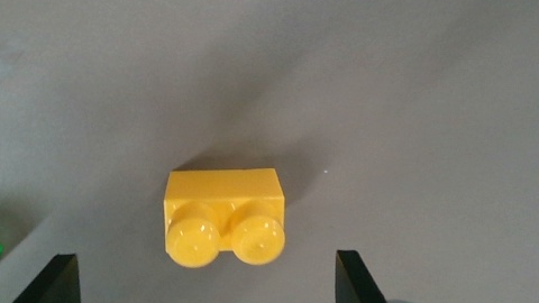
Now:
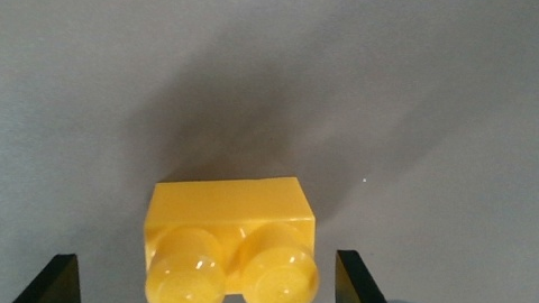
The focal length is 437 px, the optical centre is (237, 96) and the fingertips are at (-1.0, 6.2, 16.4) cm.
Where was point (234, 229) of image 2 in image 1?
[227, 204]
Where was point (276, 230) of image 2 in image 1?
[257, 205]
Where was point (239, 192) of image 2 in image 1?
[231, 178]
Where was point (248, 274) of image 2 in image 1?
[236, 235]
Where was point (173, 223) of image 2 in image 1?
[183, 200]
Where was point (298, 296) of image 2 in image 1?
[270, 250]
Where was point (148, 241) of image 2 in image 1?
[166, 212]
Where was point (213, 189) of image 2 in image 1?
[212, 176]
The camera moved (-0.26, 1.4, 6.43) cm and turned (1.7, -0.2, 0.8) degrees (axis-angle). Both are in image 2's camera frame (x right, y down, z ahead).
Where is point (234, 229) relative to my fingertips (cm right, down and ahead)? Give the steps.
Match in image 1: (227, 204)
Lens distortion: small
With the camera's turn undone = (227, 204) rotated by (-1.7, 0.2, -0.8) degrees = (230, 218)
Disparity in y = 218 - 229 = -11 px
Pixels from centre = 218 - 96 = 122 px
Depth = (focal length * move down - pixels from centre * move ahead) / disparity = (437 * 1.4 - 122 * 6.43) / (-11) = (611.8 - 784.46) / (-11) = -172.66 / (-11) = 15.7 cm
Right of the camera = (x - centre x) * depth / focal length = (234 - 237) * 15.7 / 437 = -0.1 cm
Down from the camera = (y - centre y) * depth / focal length = (229 - 96) * 15.7 / 437 = 4.8 cm
From the fingertips = (right, down, depth) - fingertips = (-0.1, 4.8, 15.7) - (-1.0, 6.2, 16.4) = (0.9, -1.4, -0.7) cm
Between the fingers? maybe
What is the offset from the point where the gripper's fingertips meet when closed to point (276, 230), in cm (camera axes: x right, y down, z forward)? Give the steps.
Match in image 1: (257, 205)
Lens distortion: small
With the camera's turn undone = (257, 205) rotated by (-1.7, 0.2, -0.8) degrees = (260, 219)
Disparity in x = 260 - 276 = -16 px
Pixels from centre = 260 - 237 = 23 px
Depth = (focal length * move right - pixels from centre * move ahead) / disparity = (437 * (-0.26) - 23 * 6.43) / (-16) = (-113.62 - 147.89) / (-16) = -261.51 / (-16) = 16.3 cm
Right of the camera = (x - centre x) * depth / focal length = (276 - 237) * 16.3 / 437 = 1.5 cm
Down from the camera = (y - centre y) * depth / focal length = (230 - 96) * 16.3 / 437 = 5.0 cm
From the fingertips = (right, down, depth) - fingertips = (1.5, 5.0, 16.3) - (-1.0, 6.2, 16.4) = (2.5, -1.2, -0.1) cm
Between the fingers? maybe
